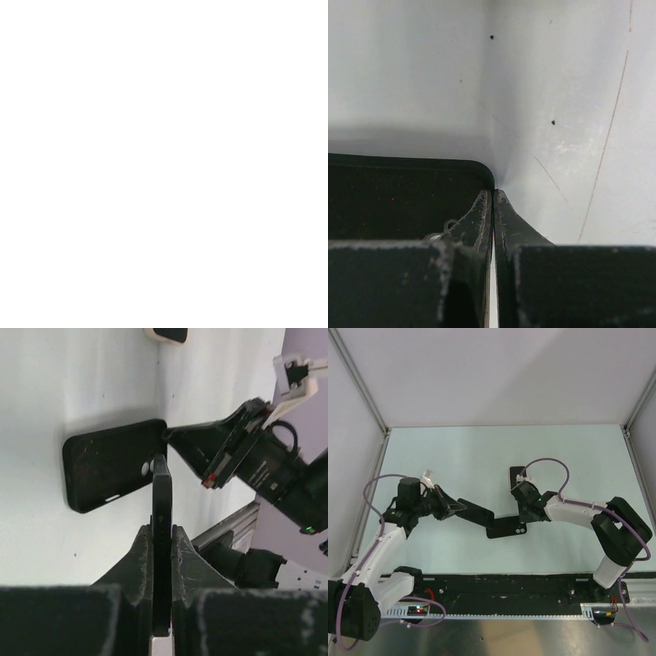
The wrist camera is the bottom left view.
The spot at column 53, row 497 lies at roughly 27.7 cm from the camera.
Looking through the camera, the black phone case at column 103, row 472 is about 31.7 cm away.
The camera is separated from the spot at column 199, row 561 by 9.5 cm.
